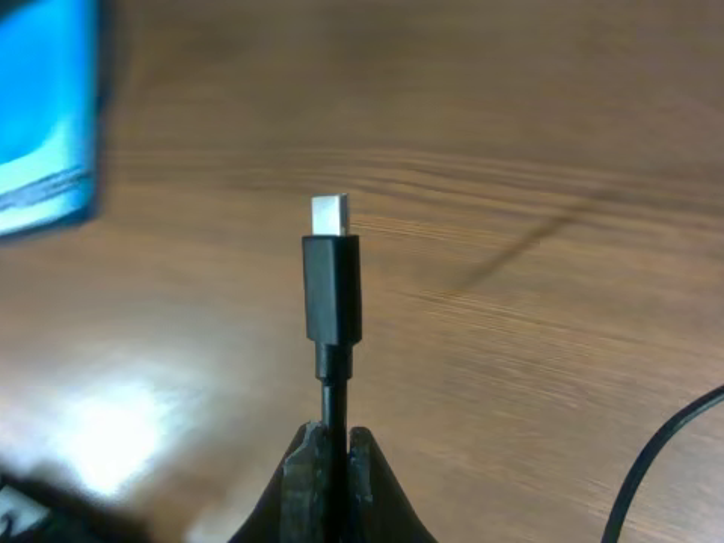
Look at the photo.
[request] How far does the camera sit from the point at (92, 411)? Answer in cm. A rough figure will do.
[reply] Its depth is about 46 cm.
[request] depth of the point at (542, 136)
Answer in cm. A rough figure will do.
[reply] Depth: 34 cm.
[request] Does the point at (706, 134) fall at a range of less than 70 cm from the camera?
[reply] yes
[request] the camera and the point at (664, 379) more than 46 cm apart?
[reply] no
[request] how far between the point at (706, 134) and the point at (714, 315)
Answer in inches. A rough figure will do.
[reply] The distance is about 4 in.
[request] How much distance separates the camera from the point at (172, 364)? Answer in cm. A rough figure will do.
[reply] About 43 cm from the camera.
